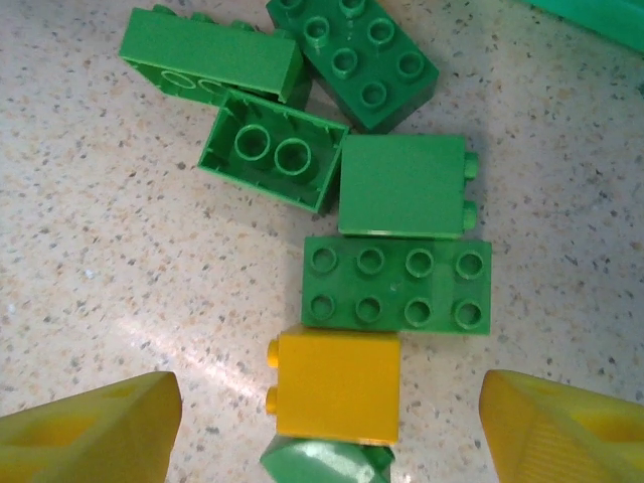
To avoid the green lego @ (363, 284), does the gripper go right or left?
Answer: left
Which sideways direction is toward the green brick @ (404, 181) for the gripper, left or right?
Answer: right
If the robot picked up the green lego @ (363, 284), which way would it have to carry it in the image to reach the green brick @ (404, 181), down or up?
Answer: up
